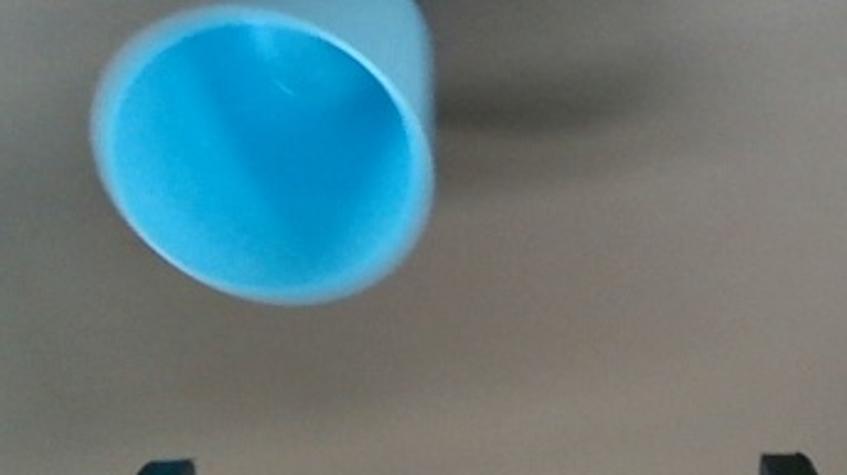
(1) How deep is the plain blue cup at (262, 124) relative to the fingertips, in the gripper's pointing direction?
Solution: Approximately 13.0 cm.
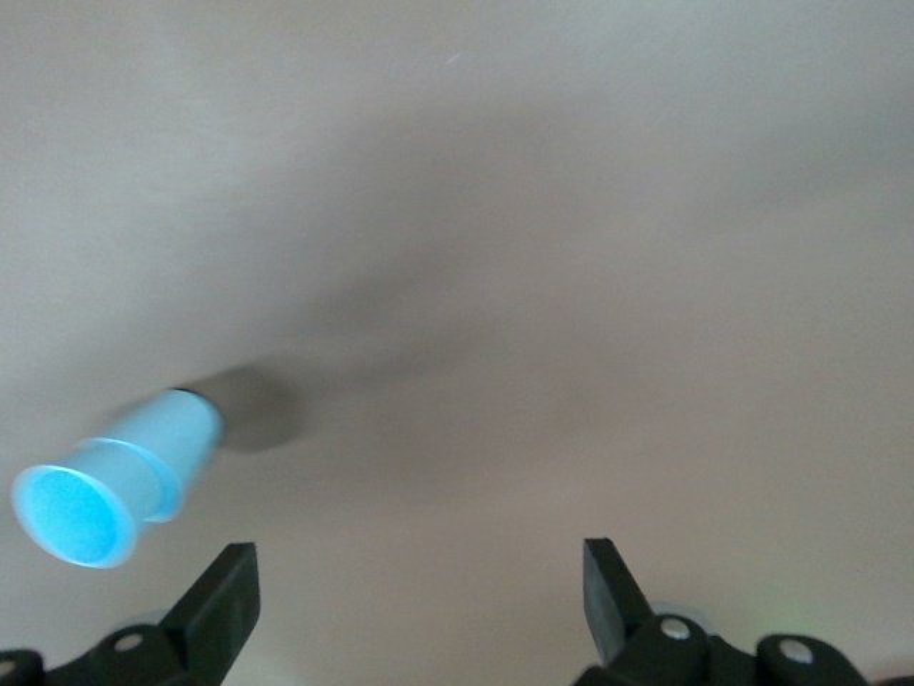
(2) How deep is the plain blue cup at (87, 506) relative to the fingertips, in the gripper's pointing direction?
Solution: Approximately 19.6 cm.
